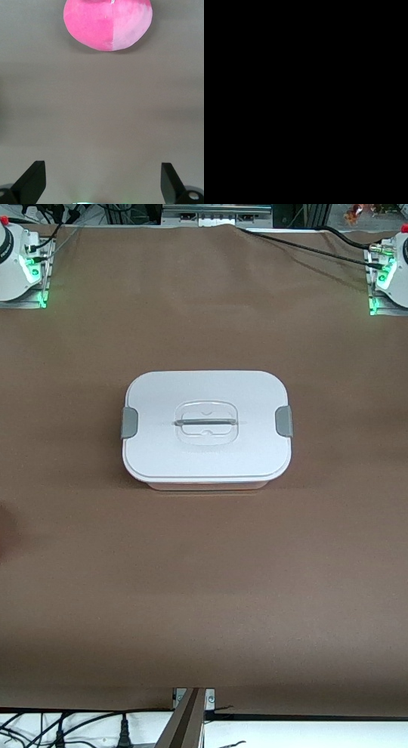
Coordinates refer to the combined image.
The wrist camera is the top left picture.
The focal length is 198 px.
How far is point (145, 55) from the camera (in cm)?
51.7
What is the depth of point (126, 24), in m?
0.39
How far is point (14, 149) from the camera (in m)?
0.62
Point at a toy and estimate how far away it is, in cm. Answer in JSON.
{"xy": [106, 16], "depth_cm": 37.6}
